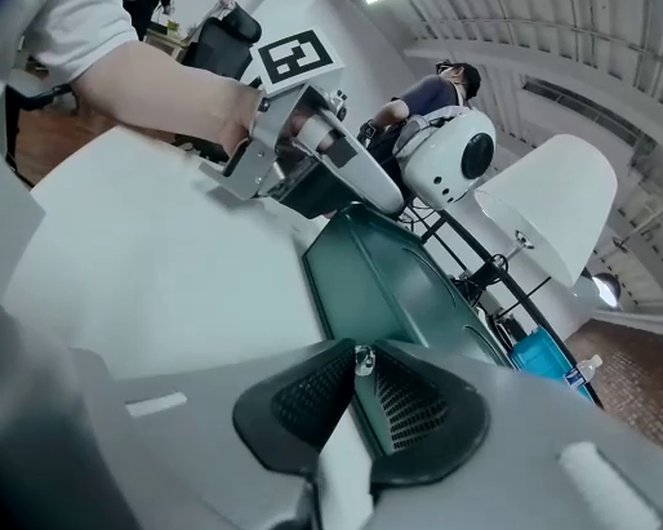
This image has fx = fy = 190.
1. Compute the depth of the spot at <347, 317> in camera coordinates.
[A] 139 mm [B] 197 mm
A
2. which of the spot at <330, 244> and the spot at <404, 281> does the camera see from farther away
[A] the spot at <404, 281> [B] the spot at <330, 244>
B
3. How far from the camera would you say the spot at <275, 99> is?
[A] 118 mm [B] 32 mm [C] 61 mm
A
4. What depth would a depth sensor at the camera report for the spot at <396, 274>?
[A] 620 mm [B] 141 mm [C] 296 mm [D] 1298 mm
B
5. How far away from the viewer does the spot at <365, 321> sit?
[A] 79 mm [B] 127 mm
B
6. What is the distance between the camera and the spot at <312, 213>?
[A] 45 mm [B] 457 mm [C] 211 mm [D] 98 mm
C
7. How far apart are the spot at <404, 281> and the spot at <330, 244> in real space, point to point?
[A] 71 mm [B] 45 mm
A
